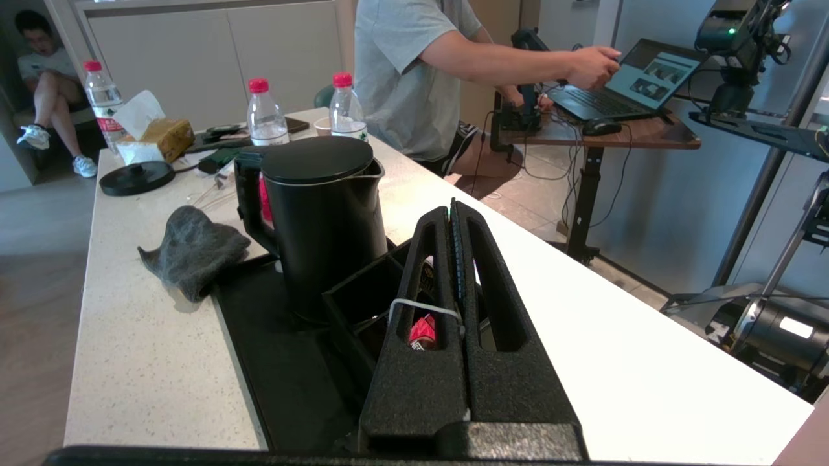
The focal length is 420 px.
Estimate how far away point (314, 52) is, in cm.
209.6
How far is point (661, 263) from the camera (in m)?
1.626
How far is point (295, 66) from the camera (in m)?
2.077
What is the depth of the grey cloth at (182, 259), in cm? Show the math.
Actual size ≈ 11.3 cm
Endpoints: (162, 281), (217, 224)
Size in the image = √((217 - 162)² + (281 - 224)²) = 79 px
Depth = focal length · actual size / size in the image = 420 · 11.3 / 79 = 60.1 cm
